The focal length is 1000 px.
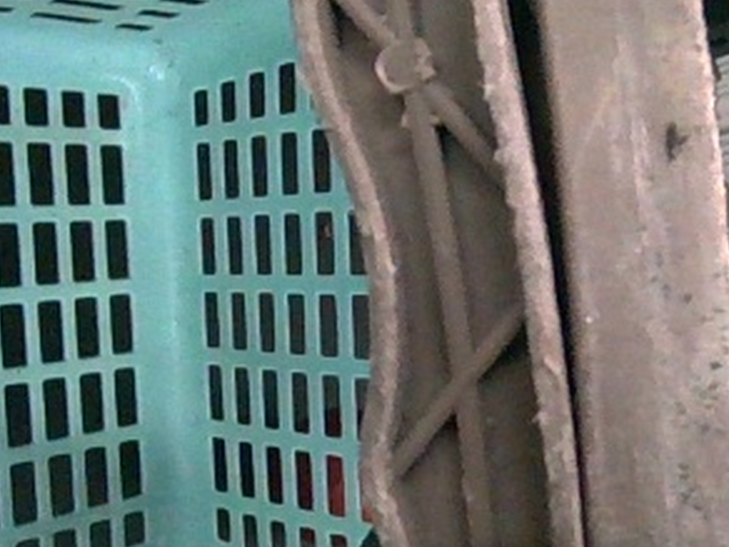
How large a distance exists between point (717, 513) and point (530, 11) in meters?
0.039

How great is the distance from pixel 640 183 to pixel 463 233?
1.5cm

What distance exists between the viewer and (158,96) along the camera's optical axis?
1.213 ft

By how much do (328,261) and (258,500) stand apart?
93 mm

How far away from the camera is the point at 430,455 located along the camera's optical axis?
0.252ft

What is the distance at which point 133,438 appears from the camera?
0.375 metres

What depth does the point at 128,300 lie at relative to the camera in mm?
374

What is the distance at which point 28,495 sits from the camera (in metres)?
0.351

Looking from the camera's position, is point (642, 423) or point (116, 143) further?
point (116, 143)

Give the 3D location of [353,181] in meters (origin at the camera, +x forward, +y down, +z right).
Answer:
(0.081, -0.007, -0.001)

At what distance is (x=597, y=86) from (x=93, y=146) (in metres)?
0.317

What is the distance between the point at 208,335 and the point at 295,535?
0.080 m

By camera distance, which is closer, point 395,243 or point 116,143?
point 395,243

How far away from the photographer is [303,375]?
33.5cm

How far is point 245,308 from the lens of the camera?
0.354 m

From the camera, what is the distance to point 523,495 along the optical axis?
0.073m

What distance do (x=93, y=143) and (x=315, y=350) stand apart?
11.3 centimetres

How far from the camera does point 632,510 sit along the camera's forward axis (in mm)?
67

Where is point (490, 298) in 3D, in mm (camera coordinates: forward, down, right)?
(76, 2, 10)

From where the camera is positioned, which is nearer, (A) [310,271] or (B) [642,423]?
(B) [642,423]

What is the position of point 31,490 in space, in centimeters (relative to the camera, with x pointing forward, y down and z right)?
(35.2, 7.6, -11.6)
